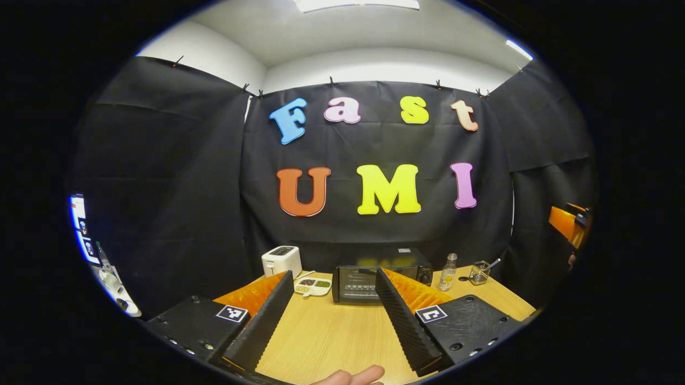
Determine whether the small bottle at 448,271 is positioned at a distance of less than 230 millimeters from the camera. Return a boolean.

False

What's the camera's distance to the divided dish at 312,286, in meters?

0.635 meters.

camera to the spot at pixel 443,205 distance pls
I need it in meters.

0.842 meters.

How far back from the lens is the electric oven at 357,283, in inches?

20.2 inches.

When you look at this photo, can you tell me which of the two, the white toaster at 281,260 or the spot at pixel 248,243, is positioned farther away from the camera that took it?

The spot at pixel 248,243.

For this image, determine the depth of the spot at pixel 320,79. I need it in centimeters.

106.2 centimeters.

